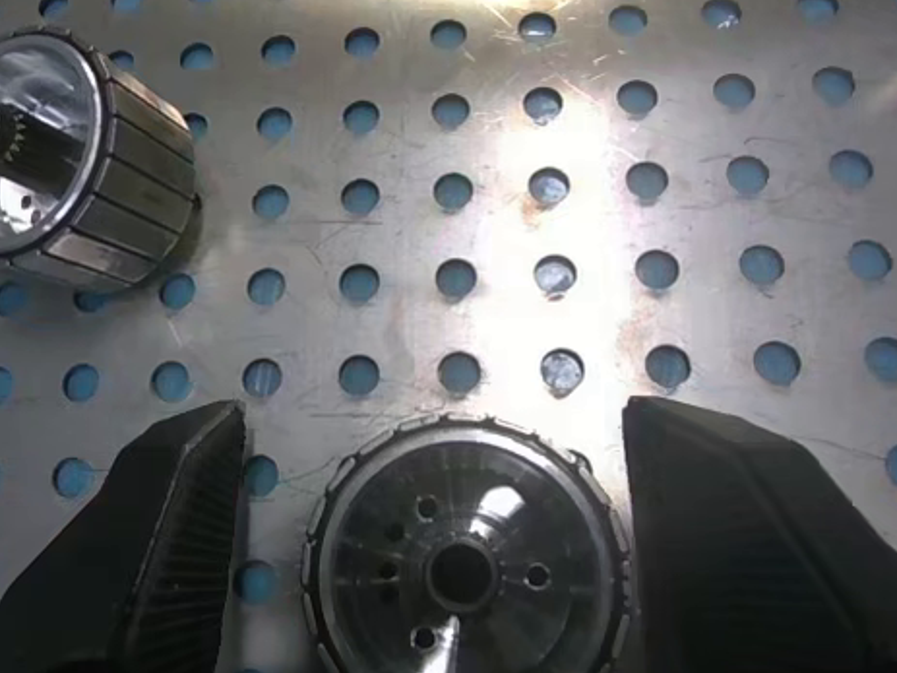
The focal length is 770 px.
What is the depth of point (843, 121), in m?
0.118
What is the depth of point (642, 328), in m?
0.113
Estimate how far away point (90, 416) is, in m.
0.122
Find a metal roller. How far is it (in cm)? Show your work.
Pixel: (61, 177)
Opposite edges: (1, 262), (121, 72)
Size in the image = sqrt((121 - 1)^2 + (262 - 72)^2) = 225 px
True size: about 3.3 cm
Depth = focal length * true size / size in the image = 770 * 3.3 / 225 = 11.3 cm
